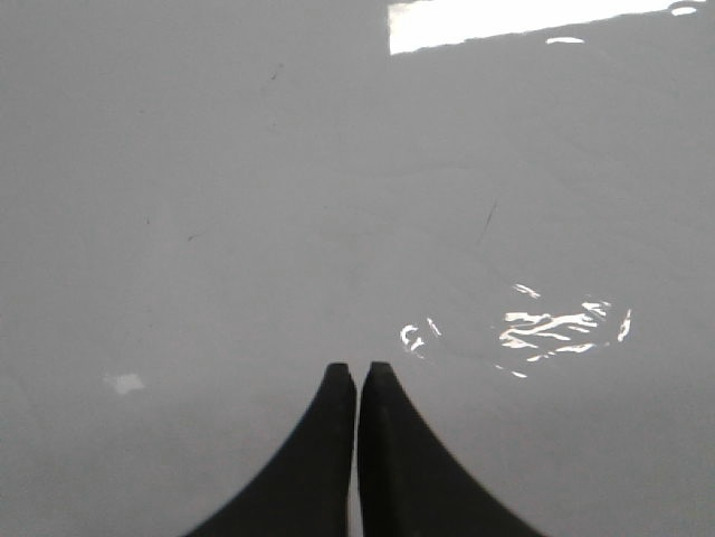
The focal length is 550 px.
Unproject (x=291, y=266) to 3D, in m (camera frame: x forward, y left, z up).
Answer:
(0.212, 0.026, -0.008)

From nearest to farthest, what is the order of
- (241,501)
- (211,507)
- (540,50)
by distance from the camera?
(241,501) < (211,507) < (540,50)

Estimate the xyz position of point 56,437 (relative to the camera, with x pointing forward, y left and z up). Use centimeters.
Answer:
(20.3, 11.0, -7.0)

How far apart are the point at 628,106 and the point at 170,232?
7.33 inches

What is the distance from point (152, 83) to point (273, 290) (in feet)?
0.34

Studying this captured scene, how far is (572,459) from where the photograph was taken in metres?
0.19

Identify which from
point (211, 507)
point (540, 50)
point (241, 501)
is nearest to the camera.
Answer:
point (241, 501)

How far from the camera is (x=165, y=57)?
9.22 inches

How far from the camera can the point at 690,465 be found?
0.19m

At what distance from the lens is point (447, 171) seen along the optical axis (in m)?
0.22

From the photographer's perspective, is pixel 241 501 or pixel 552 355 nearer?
pixel 241 501

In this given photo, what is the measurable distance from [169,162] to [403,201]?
0.10 metres

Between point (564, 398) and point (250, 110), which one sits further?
point (250, 110)

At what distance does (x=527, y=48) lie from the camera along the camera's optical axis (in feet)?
0.74

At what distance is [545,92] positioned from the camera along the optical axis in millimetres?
221

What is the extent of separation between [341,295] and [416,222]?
4.1 cm

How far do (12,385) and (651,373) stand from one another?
0.763 ft

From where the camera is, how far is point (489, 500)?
0.227ft

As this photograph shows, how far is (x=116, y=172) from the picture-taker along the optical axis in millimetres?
225

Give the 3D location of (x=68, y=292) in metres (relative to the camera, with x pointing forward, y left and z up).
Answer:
(0.215, 0.112, -0.018)

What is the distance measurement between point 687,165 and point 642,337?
68 millimetres

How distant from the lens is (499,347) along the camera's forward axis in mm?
201

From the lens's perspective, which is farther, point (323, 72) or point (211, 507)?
point (323, 72)
